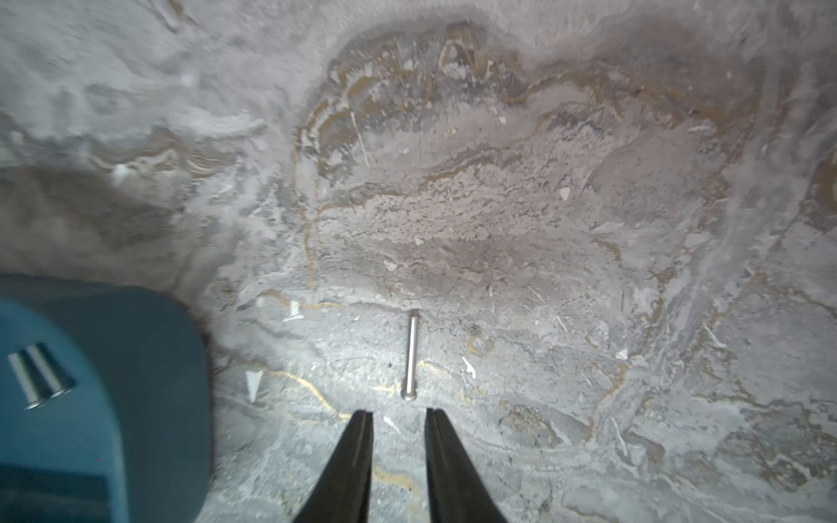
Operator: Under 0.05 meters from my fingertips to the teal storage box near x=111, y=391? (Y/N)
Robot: N
